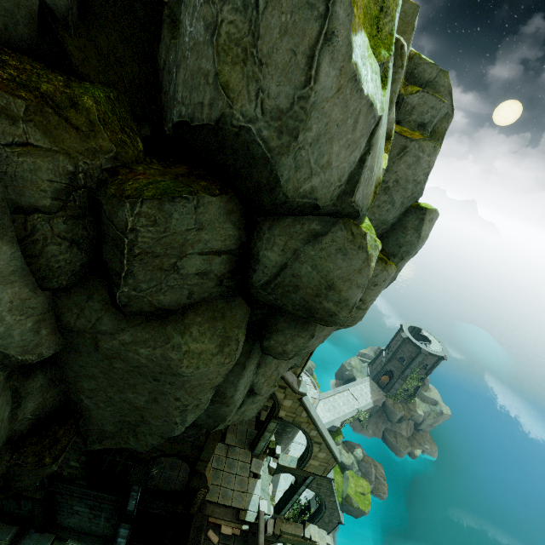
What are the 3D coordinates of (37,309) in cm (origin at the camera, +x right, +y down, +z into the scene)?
(-317, 50, 367)

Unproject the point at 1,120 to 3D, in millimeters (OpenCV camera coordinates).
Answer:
(-2624, -1471, 2637)

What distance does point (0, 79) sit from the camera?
2.63 metres

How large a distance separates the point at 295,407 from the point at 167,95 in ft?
58.7

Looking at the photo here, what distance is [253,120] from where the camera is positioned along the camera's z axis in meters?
2.63

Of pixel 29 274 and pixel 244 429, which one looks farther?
pixel 244 429

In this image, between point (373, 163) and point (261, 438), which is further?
point (261, 438)

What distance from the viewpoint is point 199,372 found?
4.89 metres

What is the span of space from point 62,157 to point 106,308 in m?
2.05

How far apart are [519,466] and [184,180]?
276 feet

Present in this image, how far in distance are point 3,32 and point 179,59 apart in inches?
73.0

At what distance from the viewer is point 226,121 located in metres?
2.66

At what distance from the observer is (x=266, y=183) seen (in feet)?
10.1

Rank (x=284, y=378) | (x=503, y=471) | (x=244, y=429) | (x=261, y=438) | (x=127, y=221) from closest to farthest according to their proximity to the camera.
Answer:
(x=127, y=221) < (x=284, y=378) < (x=261, y=438) < (x=244, y=429) < (x=503, y=471)

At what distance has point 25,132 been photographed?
2764mm

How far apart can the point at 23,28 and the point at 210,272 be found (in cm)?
345

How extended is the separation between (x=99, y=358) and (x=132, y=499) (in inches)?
647

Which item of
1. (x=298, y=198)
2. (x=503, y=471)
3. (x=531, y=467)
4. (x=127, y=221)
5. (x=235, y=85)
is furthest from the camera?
(x=531, y=467)

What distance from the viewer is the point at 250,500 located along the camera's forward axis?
17.5 metres

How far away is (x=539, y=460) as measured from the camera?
58.2m

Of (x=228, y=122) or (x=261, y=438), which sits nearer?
(x=228, y=122)

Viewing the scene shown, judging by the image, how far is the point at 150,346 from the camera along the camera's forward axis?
437 cm

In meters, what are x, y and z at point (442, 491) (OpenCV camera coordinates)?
(26.92, 34.75, 43.19)
